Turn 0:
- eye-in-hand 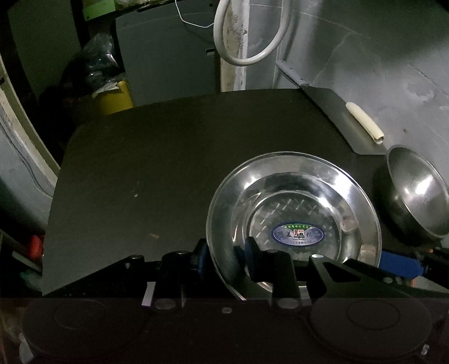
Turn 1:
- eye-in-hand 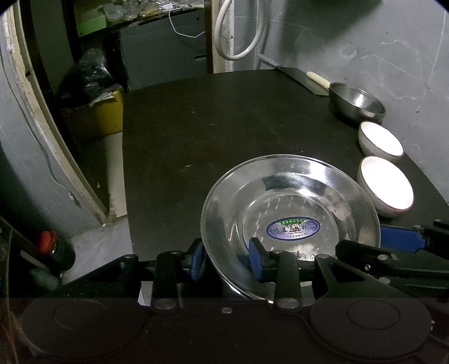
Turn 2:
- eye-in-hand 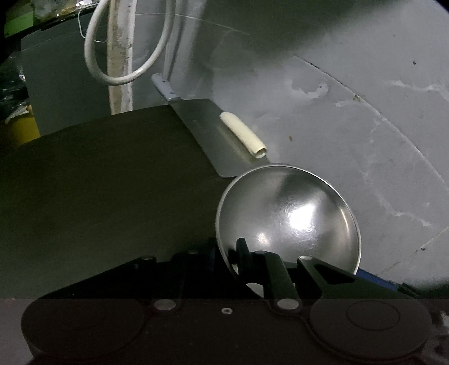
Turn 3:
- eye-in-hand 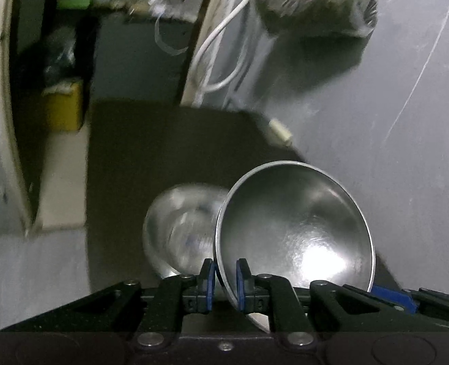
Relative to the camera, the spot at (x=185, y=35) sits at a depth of 1063 millimeters.
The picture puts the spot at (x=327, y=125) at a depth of 543 millimeters.
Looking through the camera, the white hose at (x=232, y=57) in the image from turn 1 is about 575 millimeters away.
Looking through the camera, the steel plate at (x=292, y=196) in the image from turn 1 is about 197 millimeters away.
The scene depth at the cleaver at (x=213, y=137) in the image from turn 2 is 277 millimeters.
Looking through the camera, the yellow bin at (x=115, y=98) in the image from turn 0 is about 1198 millimeters away.
